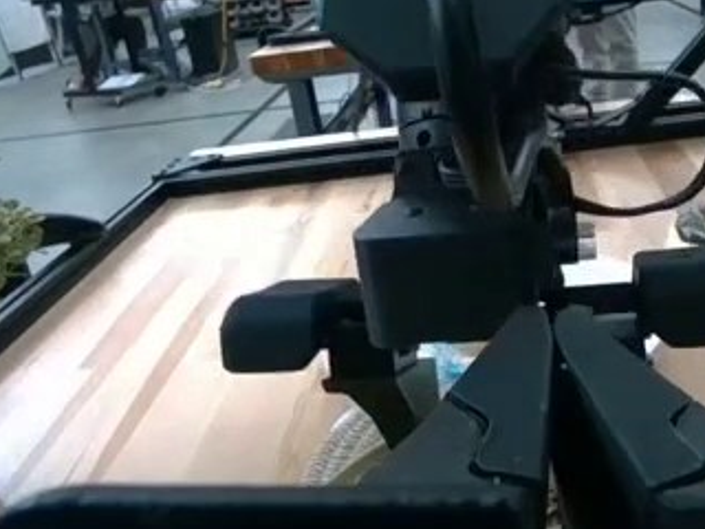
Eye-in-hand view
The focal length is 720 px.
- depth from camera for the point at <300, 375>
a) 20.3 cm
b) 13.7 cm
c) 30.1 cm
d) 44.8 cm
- d) 44.8 cm
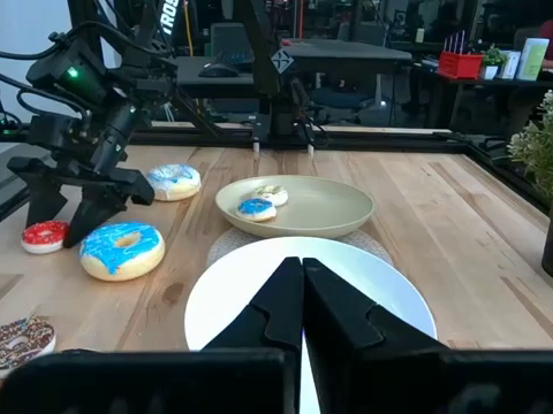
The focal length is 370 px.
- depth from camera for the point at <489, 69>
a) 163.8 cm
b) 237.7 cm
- b) 237.7 cm
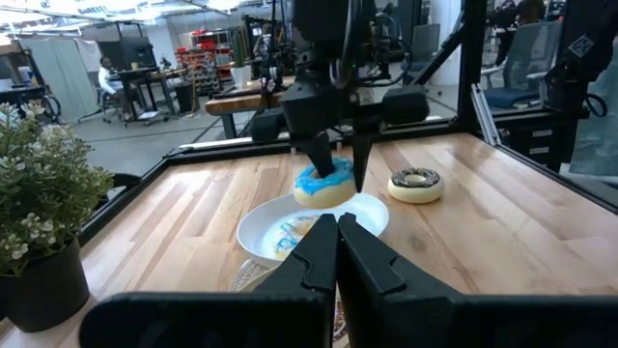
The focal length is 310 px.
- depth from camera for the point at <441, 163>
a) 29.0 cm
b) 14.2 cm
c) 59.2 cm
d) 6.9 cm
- c) 59.2 cm
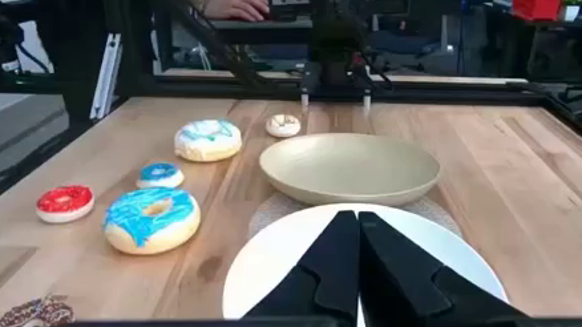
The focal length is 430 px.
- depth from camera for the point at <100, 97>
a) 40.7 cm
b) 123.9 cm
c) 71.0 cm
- c) 71.0 cm
